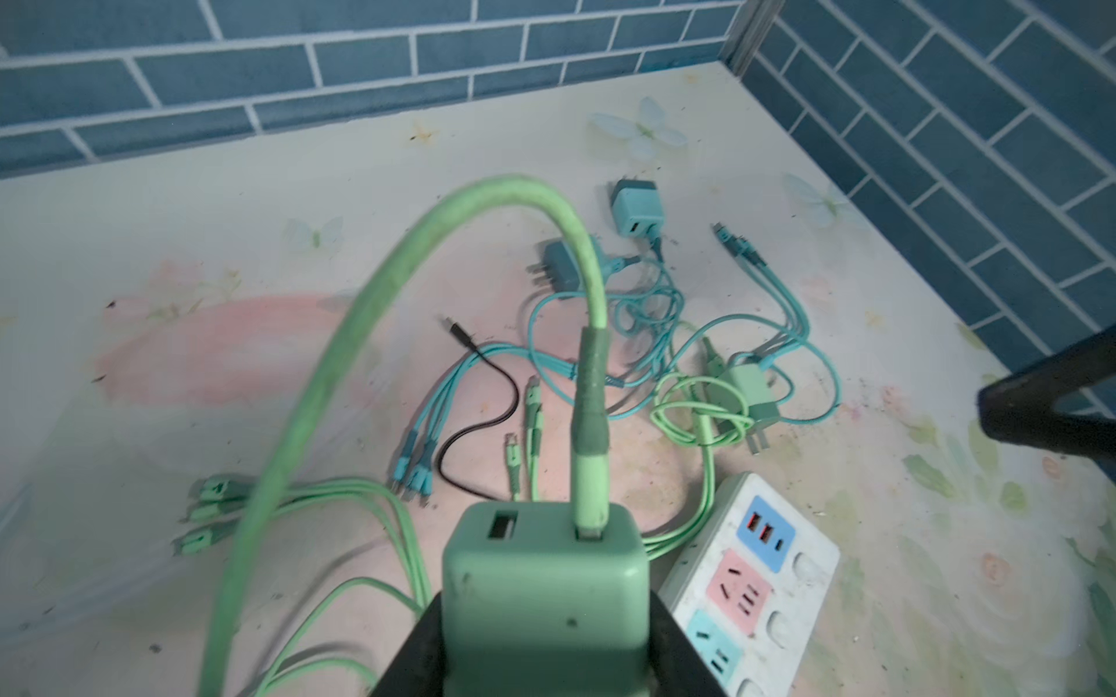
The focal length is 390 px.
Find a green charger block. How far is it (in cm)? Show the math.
Location: (544, 596)
Endpoints: (442, 599), (648, 599)
Span in pixels = 648 - 442 = 206 px
True span ≈ 3.8 cm
Distance from the camera = focal length · true span / span in pixels = 390 · 3.8 / 206 = 7.2 cm
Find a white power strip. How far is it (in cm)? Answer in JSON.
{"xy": [746, 586], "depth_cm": 24.3}
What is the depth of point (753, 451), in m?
0.30
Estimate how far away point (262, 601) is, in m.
0.22
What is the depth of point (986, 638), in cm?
29.6
